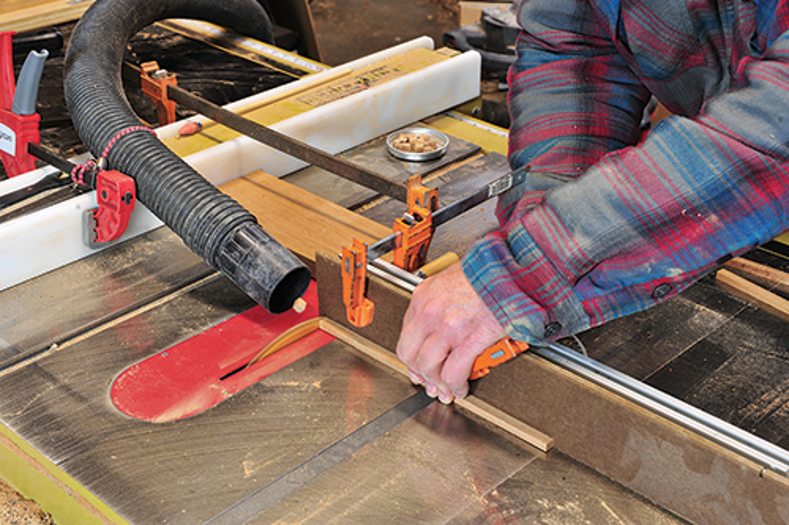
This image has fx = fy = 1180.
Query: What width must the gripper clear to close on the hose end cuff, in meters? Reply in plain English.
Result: About 0.06 m.
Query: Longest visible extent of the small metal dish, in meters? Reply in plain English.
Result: Estimated 0.08 m.
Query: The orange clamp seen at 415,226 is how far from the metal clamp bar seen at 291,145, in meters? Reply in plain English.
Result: Estimated: 0.25 m.
